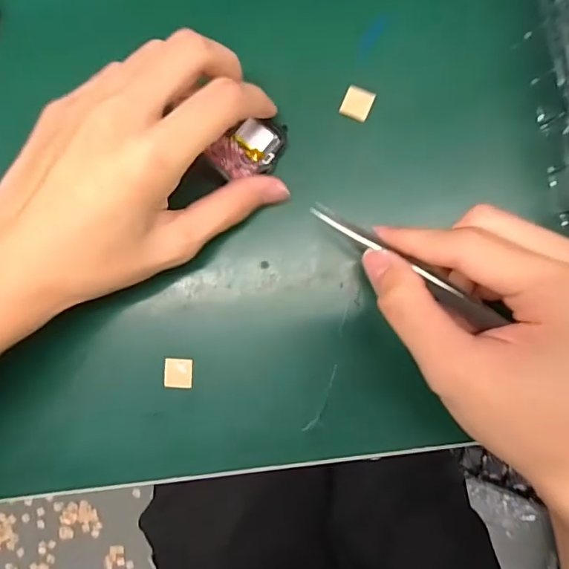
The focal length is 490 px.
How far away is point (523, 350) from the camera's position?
0.19 metres

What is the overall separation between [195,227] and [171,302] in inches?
1.96

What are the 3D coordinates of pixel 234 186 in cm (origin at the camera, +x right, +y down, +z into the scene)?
(-2.6, -5.0, 25.4)

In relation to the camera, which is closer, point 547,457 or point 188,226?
point 547,457

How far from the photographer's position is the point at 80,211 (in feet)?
0.70

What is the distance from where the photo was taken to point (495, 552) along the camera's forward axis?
17.71 inches

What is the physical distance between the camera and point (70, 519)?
999mm

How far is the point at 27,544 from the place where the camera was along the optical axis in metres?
1.01

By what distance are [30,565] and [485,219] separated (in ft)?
3.83

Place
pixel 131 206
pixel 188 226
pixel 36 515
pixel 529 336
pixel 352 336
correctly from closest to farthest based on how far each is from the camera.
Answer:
1. pixel 529 336
2. pixel 131 206
3. pixel 188 226
4. pixel 352 336
5. pixel 36 515

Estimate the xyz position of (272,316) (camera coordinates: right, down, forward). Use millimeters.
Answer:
(-7, 17, 272)

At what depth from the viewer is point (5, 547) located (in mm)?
1009

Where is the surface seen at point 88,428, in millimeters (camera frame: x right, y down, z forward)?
(-113, 83, 284)

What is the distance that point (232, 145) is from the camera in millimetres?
268

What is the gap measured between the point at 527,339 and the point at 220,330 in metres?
0.15

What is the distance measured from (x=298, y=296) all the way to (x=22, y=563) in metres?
1.07

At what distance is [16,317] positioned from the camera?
228 millimetres

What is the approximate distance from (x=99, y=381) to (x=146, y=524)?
20.5 centimetres

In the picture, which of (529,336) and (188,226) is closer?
(529,336)

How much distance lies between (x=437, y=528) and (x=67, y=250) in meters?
0.35

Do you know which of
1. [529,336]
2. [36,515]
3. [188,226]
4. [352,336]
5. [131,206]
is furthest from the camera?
[36,515]

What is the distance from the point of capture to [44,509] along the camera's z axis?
39.99 inches
